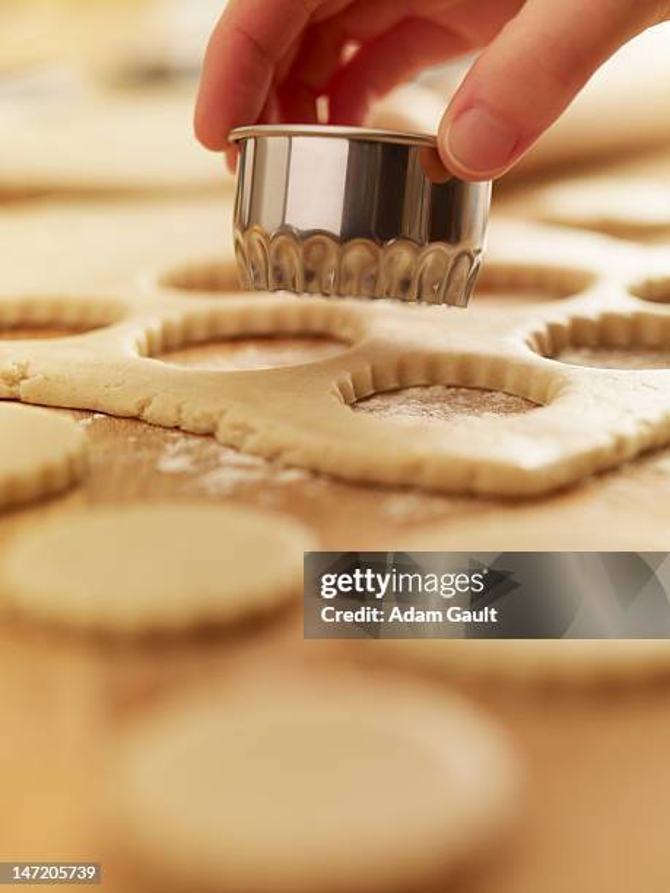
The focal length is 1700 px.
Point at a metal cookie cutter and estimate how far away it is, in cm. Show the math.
Pixel: (356, 216)
Endpoints: (237, 190), (482, 242)
Span in the image = sqrt((482 - 237)^2 + (242 - 190)^2) = 250 px
Real span ≈ 6.0 cm
Distance = focal length * real span / span in the image = 1700 * 6.0 / 250 = 40.8 cm
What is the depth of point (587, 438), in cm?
37.0
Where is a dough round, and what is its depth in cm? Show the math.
Pixel: (313, 787)
Endpoints: (117, 793), (514, 778)
Span in the image = sqrt((514 - 117)^2 + (793 - 778)^2) = 397 px
Real span ≈ 6.3 cm
Distance = focal length * real span / span in the image = 1700 * 6.3 / 397 = 27.0 cm
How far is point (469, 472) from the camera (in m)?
0.356
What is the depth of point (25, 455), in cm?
35.5
